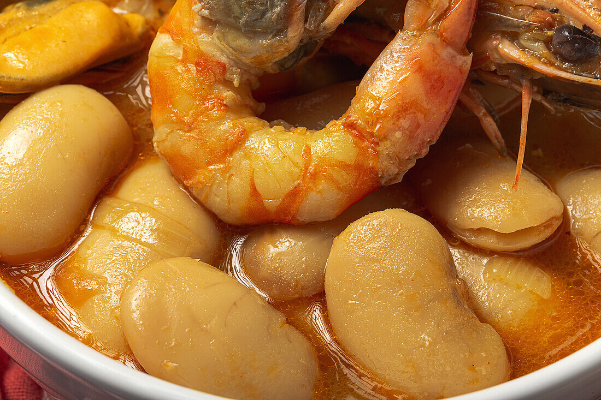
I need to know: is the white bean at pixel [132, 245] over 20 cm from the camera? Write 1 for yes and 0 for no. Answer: 0
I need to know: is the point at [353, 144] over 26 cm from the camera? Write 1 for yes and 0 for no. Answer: 0
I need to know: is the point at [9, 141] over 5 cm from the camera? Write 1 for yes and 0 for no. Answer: 1
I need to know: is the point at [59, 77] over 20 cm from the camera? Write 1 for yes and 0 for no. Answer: 0
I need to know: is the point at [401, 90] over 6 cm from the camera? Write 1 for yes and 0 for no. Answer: 1
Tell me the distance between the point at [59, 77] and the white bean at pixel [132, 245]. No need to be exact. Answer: 3 cm
